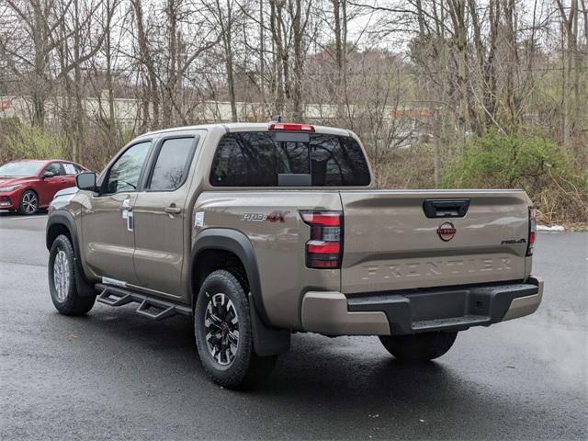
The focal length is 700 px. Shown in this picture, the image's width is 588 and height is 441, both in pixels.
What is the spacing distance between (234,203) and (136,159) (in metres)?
1.90

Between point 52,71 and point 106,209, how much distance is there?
23974 millimetres

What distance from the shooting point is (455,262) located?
15.3 feet

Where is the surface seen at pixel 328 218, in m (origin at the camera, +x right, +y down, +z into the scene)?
(0.21, -0.01, 4.21)

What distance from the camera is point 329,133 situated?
20.5ft

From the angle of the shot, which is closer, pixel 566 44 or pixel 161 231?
pixel 161 231

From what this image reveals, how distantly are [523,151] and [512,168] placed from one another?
449 mm

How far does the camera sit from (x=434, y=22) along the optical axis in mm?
21328

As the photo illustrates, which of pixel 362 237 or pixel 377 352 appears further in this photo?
pixel 377 352

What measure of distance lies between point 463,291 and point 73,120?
82.5 feet

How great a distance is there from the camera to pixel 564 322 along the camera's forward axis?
7.04 meters

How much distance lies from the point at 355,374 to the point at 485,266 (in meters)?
1.33

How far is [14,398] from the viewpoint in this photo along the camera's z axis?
15.6 feet

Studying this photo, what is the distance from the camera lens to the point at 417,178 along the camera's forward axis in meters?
20.7

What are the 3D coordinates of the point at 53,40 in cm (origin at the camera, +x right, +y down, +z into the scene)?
(-958, -716, 2806)

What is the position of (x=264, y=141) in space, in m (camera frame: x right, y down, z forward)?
(-0.25, -0.66, 5.84)

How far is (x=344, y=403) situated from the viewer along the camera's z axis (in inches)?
185

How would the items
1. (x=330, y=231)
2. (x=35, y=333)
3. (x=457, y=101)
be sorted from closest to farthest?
(x=330, y=231) → (x=35, y=333) → (x=457, y=101)

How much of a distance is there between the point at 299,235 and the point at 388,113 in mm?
16890

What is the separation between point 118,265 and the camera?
6281 millimetres

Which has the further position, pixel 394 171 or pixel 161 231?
pixel 394 171

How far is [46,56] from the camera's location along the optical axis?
93.2 feet

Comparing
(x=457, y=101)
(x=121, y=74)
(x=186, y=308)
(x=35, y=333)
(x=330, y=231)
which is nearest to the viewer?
(x=330, y=231)
